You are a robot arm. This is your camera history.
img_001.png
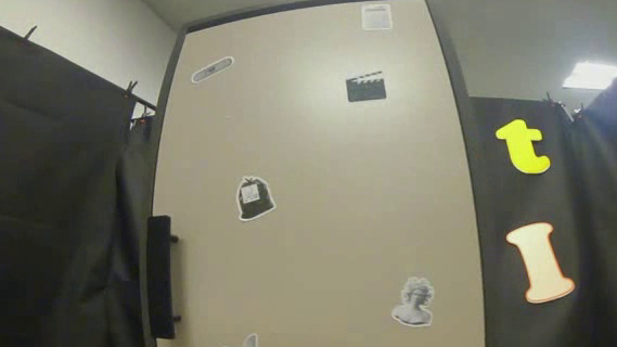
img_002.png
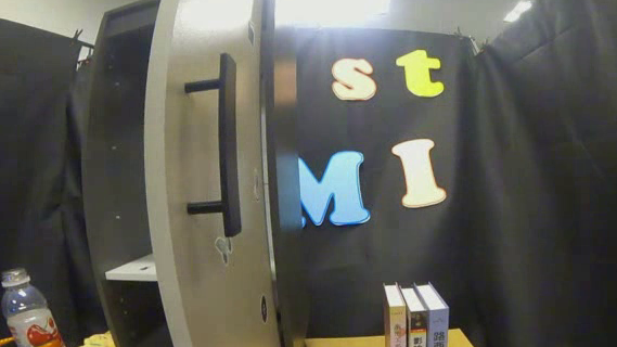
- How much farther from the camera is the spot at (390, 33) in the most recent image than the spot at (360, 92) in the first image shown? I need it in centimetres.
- 94.2 cm
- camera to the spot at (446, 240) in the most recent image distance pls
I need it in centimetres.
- Approx. 104.5 cm
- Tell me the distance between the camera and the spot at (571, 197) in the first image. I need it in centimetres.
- Approx. 99.8 cm
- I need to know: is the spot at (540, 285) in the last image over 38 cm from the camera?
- Yes
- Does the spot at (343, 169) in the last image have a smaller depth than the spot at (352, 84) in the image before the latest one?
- No
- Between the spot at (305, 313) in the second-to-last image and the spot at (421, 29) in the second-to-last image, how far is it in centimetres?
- Approx. 40.9 cm
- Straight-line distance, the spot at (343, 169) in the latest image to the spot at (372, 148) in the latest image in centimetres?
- Approx. 13.4 cm
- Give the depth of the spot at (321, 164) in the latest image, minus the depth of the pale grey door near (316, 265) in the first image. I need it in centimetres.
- 82.9 cm
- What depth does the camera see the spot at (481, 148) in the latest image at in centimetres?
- Approx. 108.0 cm
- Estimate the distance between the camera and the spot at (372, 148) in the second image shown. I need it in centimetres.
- Approx. 117.0 cm
